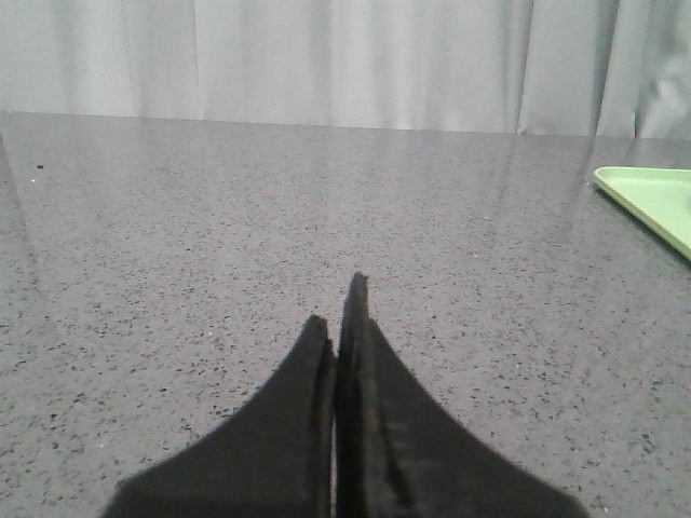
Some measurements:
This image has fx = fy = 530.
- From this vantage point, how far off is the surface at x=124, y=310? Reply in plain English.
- The depth of the surface at x=124, y=310 is 0.290 meters.
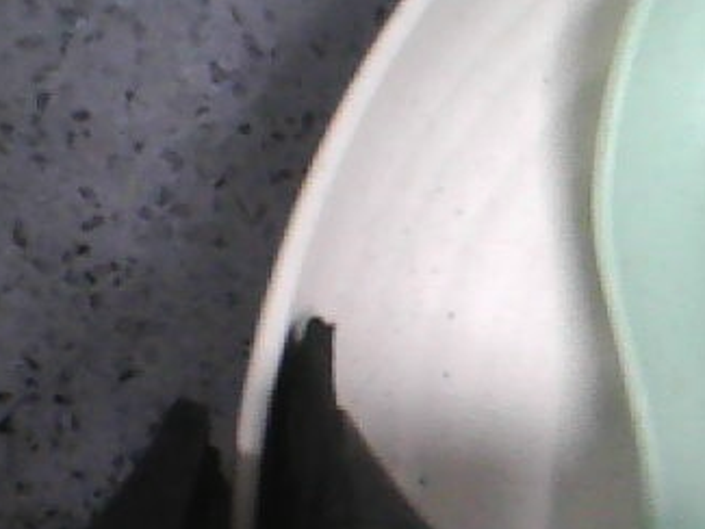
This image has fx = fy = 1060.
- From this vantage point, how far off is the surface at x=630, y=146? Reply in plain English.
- The depth of the surface at x=630, y=146 is 0.149 meters.
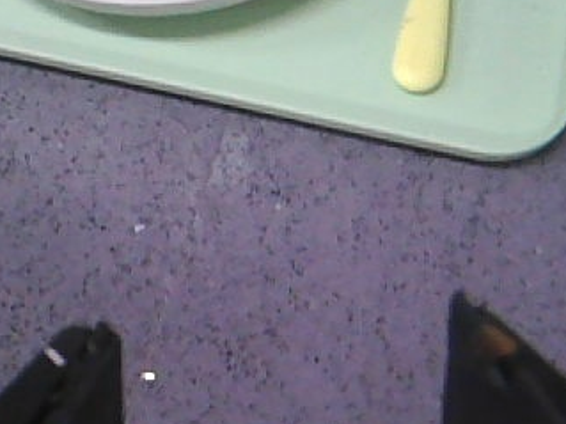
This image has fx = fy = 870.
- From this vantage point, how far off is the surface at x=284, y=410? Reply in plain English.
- The depth of the surface at x=284, y=410 is 0.312 meters.
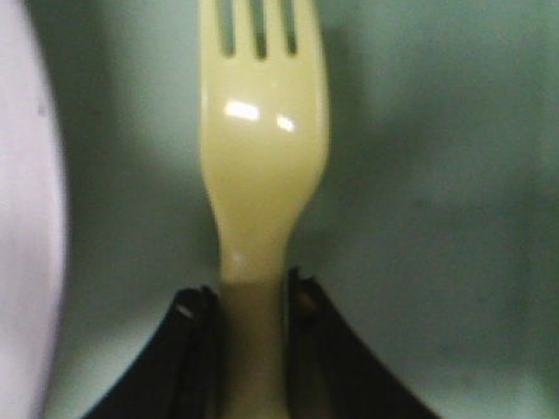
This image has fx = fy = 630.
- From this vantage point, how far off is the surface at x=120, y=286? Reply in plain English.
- The depth of the surface at x=120, y=286 is 0.137 meters.
